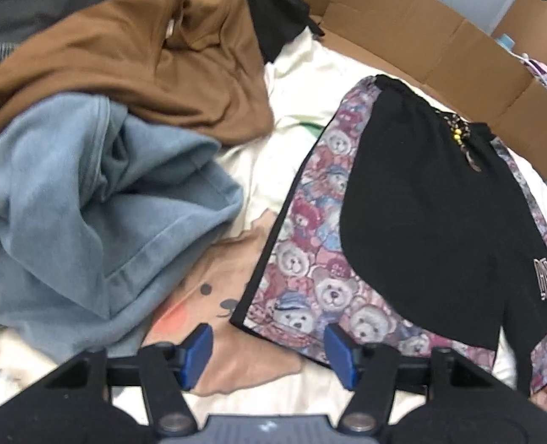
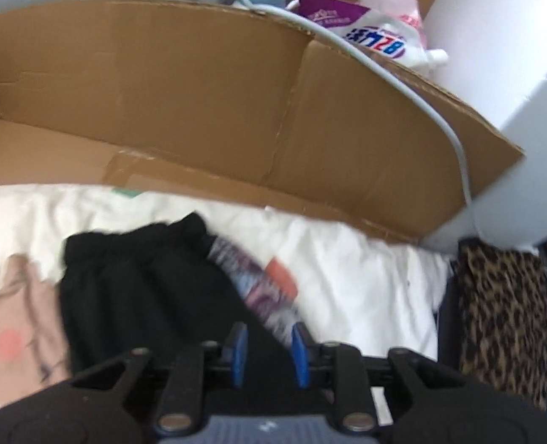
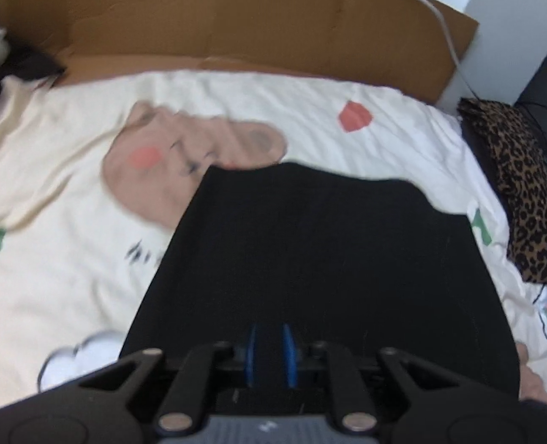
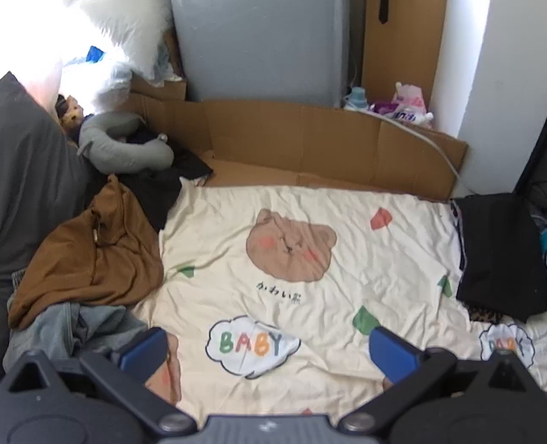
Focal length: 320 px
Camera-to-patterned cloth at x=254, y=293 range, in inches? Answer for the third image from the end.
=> about 10.0 inches
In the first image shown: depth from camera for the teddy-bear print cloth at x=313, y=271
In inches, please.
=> about 11.2 inches
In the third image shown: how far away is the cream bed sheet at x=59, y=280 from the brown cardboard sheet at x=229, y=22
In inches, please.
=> about 18.2 inches
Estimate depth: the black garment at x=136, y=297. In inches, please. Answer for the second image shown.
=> about 8.9 inches
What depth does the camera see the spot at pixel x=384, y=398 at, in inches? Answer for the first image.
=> about 2.4 inches
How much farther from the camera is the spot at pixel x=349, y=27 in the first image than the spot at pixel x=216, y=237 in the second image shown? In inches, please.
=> 14.1 inches
